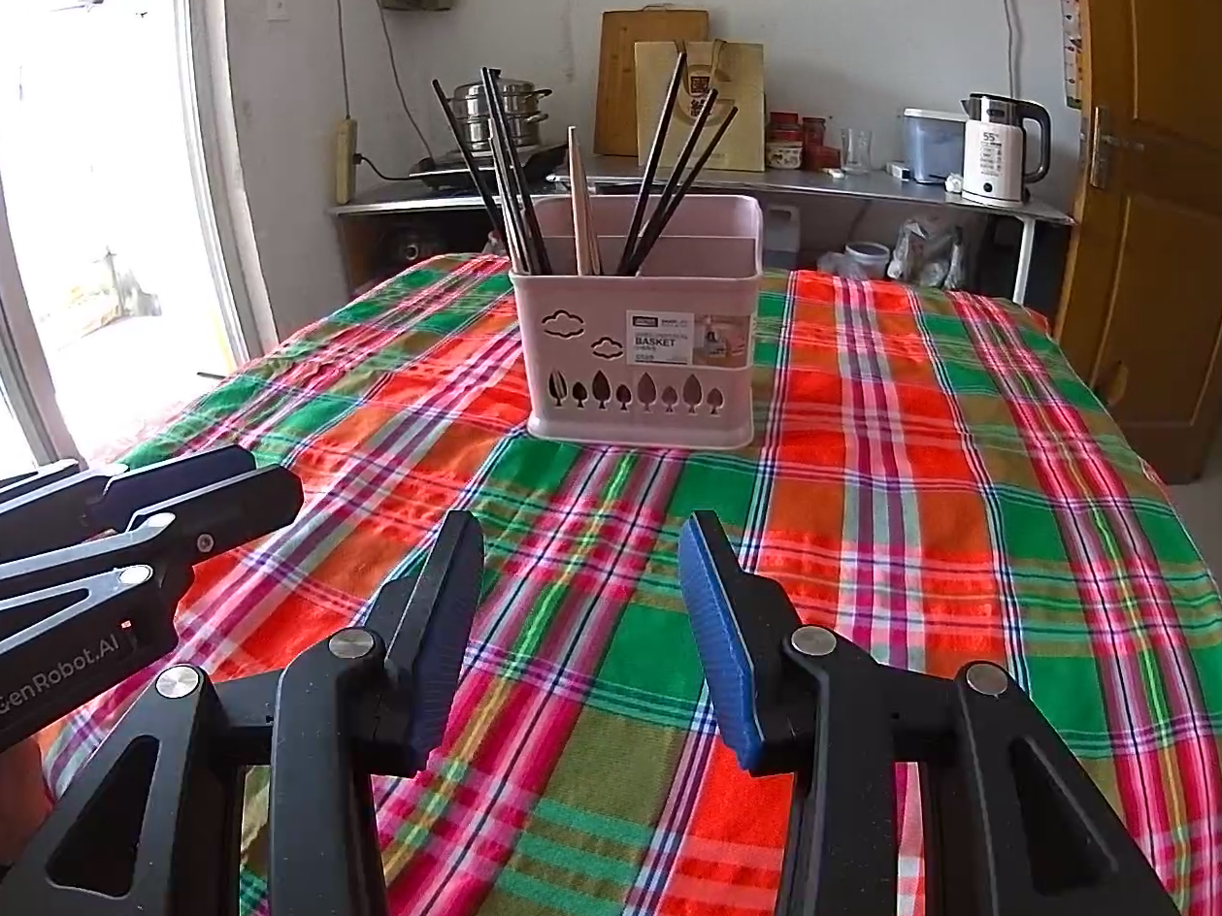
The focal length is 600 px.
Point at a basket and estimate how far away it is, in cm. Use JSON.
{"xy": [647, 360], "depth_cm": 35.1}
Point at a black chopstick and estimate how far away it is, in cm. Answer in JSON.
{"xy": [658, 219], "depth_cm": 33.6}
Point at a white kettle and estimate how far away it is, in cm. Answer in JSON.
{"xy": [998, 176], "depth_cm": 96.2}
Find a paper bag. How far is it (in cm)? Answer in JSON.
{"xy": [723, 66], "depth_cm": 124.0}
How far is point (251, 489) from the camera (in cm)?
14.5
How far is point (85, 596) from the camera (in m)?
0.08
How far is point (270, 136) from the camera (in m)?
1.27
